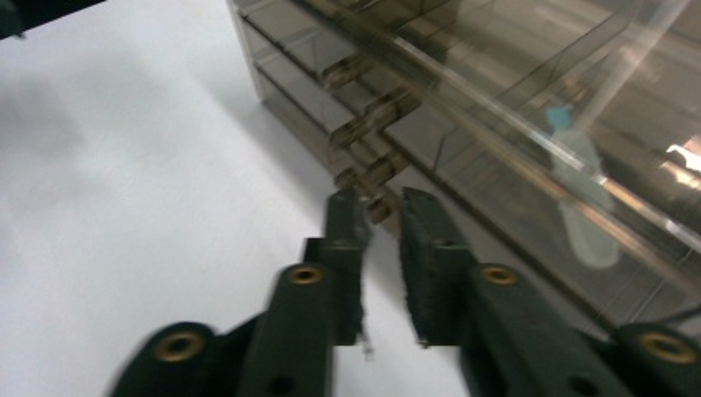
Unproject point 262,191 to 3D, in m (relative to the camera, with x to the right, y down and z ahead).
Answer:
(-0.052, -0.005, 0.214)

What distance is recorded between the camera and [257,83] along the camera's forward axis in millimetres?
234

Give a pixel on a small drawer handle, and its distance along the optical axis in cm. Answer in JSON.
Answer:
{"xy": [382, 207], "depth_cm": 17.5}

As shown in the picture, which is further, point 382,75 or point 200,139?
point 200,139

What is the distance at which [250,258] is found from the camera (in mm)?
192

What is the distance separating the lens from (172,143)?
23.8cm

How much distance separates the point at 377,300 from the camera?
17.6cm

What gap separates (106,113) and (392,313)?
24.1 cm

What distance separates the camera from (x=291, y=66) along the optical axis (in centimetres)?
17.7

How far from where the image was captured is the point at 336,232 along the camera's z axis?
8.3 centimetres

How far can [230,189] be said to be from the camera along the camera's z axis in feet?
0.71

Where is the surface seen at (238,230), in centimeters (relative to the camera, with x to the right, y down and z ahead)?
(-6.2, 1.8, 20.1)

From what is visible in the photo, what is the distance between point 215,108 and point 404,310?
186mm

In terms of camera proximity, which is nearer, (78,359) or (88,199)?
(78,359)

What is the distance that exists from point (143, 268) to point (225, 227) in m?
0.05

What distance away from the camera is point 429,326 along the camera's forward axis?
0.08 metres

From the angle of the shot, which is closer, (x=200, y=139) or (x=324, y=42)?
(x=324, y=42)

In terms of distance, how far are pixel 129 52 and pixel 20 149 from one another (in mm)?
108
